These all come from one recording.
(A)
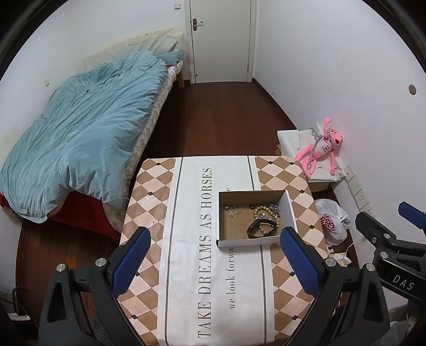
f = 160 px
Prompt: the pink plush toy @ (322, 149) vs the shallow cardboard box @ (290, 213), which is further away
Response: pink plush toy

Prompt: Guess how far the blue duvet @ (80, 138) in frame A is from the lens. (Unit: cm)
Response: 39.2

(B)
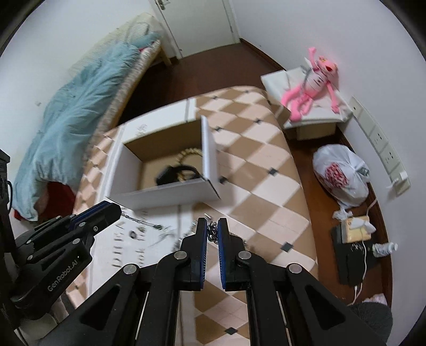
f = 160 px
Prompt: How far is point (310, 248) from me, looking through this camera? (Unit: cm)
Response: 18.3

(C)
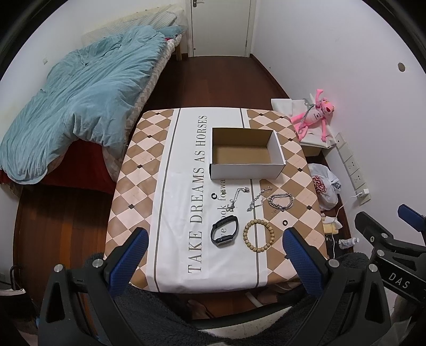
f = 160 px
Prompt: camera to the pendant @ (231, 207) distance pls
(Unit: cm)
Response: 38.2

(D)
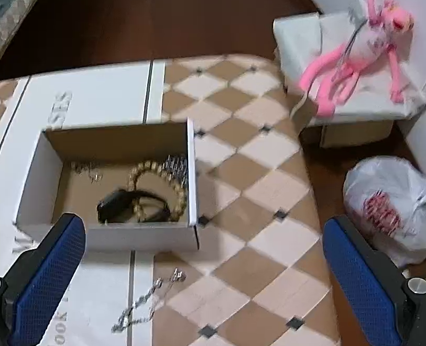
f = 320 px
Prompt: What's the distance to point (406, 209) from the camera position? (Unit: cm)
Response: 61.1

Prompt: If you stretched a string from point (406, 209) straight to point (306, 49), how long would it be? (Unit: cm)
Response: 54.0

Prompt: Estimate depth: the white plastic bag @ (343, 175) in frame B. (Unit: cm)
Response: 44.2

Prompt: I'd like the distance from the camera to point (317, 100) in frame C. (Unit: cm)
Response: 78.5

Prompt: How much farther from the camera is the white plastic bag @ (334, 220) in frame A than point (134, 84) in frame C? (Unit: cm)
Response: 12.0

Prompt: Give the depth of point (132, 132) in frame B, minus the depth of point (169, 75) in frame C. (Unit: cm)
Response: -117.1

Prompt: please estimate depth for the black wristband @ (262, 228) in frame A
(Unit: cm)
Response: 39.0

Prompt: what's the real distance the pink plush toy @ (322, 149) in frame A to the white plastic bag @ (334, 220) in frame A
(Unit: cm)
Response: 42.4

